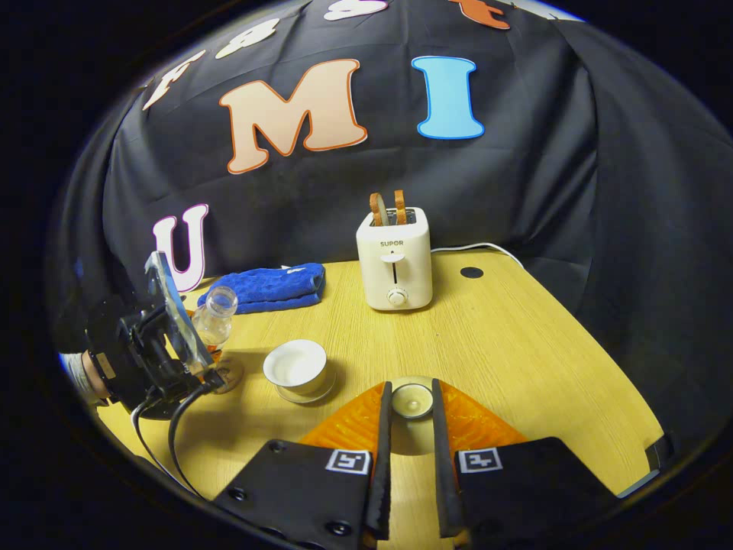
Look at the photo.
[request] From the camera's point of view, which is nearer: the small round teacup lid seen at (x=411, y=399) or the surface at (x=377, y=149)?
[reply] The small round teacup lid seen at (x=411, y=399), I think.
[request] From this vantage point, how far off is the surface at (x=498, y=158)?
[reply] 47.6 centimeters.
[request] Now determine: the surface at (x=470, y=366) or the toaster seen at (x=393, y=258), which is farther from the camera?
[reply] My answer is the toaster seen at (x=393, y=258).
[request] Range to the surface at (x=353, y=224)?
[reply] 65.2 centimeters.
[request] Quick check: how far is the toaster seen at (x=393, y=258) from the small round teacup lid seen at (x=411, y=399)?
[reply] Straight line: 28.3 centimeters.
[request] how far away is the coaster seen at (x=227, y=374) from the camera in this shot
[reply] 33.3 centimeters, roughly.
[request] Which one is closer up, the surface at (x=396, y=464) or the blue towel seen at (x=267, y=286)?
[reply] The closer one is the surface at (x=396, y=464).
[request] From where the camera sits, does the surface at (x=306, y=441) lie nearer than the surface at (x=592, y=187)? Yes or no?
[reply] yes
